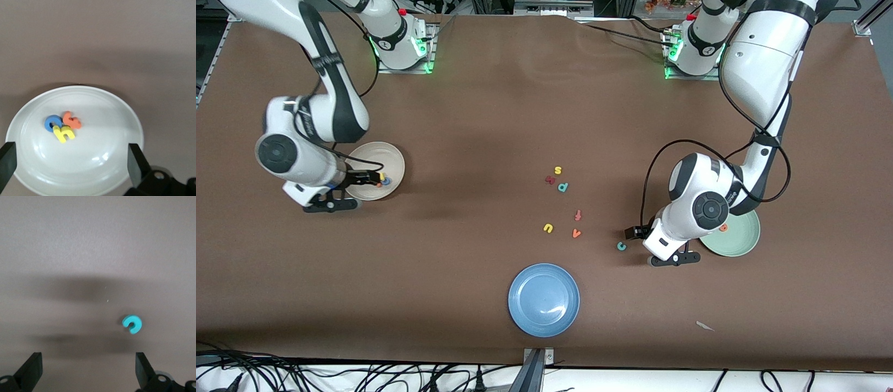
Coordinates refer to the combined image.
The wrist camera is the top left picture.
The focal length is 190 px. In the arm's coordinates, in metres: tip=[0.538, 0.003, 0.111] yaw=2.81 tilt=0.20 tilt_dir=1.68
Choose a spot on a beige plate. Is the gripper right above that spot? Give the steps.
Beige plate: pixel (120, 157)
Going straight down, the gripper lands at: (70, 97)
Offset right in the picture: about 0.076 m
Offset up in the picture: about -0.107 m
Picture right, in the arm's axes = (cos(yaw), sin(yaw)) = (cos(2.81), sin(2.81)) = (-0.946, 0.326)
Picture up, in the arm's axes = (-sin(yaw), cos(yaw)) = (-0.326, -0.946)
Move = offset right * picture right + offset up * picture up = 0.076 * (-0.946, 0.326) + (-0.107) * (-0.326, -0.946) = (-0.037, 0.126) m
Goal = tip + move = (0.538, 0.003) + (-0.037, 0.126) = (0.501, 0.129) m
Length of the move = sqrt((-0.037)^2 + 0.126^2) = 0.131 m
Lined up (within 0.02 m)? 0.131 >= 0.02, so no
